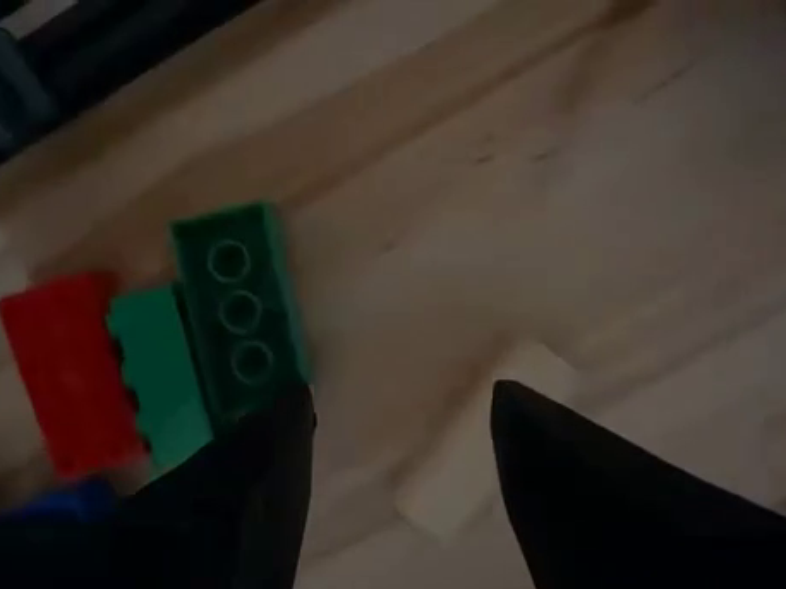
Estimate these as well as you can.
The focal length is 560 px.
Input: is the small red block over 1 centimeter wide
Output: Yes
Input: So how far away from us is the green brick at (143, 320) in this picture in centimetres? Digits only.
Output: 16.7
Input: Based on this photo, what's the distance between the green brick at (143, 320) and the small red block at (52, 316) in centimetres? Digits only.
Output: 3.5
Input: Let me know the depth of the small red block. (Unit: centimetres) Digits only.
Output: 17.7
Input: What would a ruler say the small red block is, lengthwise in centimetres? Digits only.
Output: 6.2
